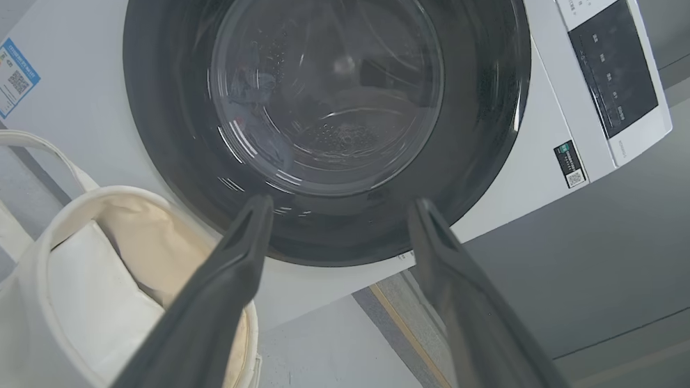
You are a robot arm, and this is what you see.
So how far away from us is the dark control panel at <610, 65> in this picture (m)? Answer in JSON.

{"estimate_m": 0.421}

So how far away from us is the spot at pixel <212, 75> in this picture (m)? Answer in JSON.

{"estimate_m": 0.499}

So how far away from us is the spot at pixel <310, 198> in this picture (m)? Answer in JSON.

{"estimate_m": 0.545}

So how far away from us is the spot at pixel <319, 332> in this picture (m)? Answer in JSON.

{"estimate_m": 1.131}

